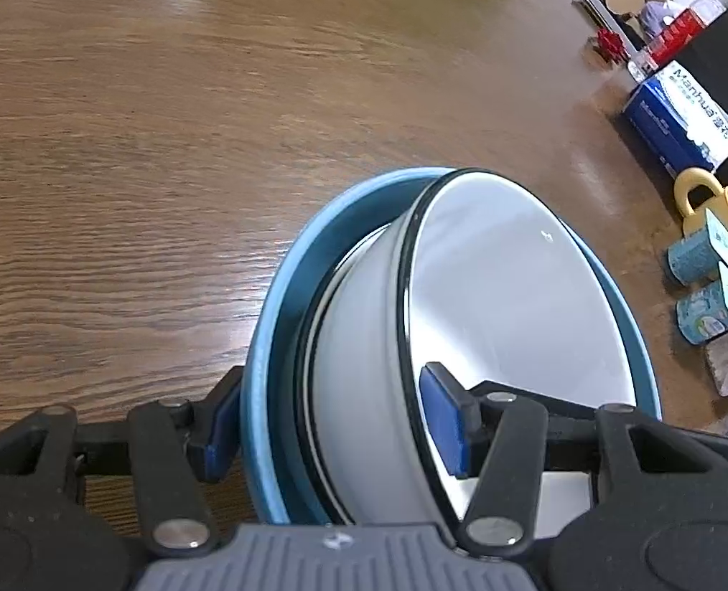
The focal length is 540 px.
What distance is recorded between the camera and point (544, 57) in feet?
2.00

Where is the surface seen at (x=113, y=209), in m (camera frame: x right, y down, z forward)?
(-0.133, -0.044, 0.261)

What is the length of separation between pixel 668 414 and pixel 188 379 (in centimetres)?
41.4

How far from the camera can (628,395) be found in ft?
0.55

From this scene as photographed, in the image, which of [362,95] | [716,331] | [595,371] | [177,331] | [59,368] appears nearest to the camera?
[595,371]

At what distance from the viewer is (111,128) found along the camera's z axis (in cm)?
27.8

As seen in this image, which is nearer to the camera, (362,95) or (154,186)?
(154,186)

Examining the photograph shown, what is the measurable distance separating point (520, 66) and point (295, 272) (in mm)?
530

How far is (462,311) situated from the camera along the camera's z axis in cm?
18.6

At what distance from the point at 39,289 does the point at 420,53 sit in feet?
1.27

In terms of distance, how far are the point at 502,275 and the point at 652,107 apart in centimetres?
57.6

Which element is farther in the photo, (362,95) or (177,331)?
(362,95)

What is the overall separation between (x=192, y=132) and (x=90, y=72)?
0.08 meters

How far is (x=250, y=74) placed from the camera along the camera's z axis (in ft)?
1.14

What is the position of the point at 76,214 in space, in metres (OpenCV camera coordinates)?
(-0.150, -0.040, 0.249)

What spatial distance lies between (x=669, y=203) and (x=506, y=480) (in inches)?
26.52

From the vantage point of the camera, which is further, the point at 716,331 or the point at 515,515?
the point at 716,331

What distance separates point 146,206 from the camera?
0.892ft

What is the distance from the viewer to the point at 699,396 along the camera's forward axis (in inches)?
18.64

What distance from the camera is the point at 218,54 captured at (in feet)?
1.12

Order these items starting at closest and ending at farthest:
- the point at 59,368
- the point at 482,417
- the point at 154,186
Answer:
the point at 482,417, the point at 59,368, the point at 154,186

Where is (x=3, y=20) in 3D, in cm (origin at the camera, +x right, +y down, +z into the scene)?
(-24.1, -17.8, 26.3)

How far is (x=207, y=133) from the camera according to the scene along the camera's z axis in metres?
0.31
